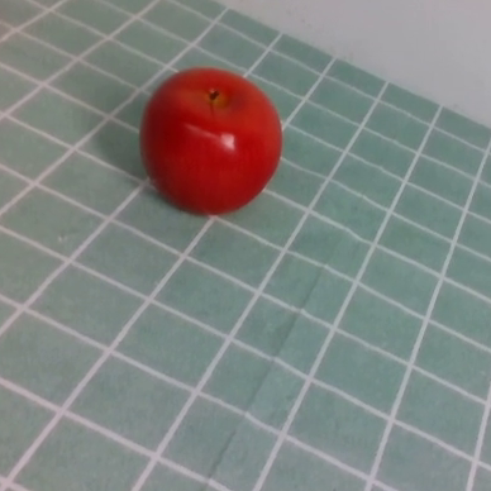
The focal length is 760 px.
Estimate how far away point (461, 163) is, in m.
0.582
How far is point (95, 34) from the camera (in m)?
0.554
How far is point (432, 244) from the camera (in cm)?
50.8
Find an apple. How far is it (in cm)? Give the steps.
Pixel: (211, 136)
Endpoints: (211, 68), (211, 214)
Span in the image = 214 − 68 = 146 px
Real span ≈ 8.3 cm
Distance from the camera = focal length × real span / span in the image = 760 × 8.3 / 146 = 43.2 cm
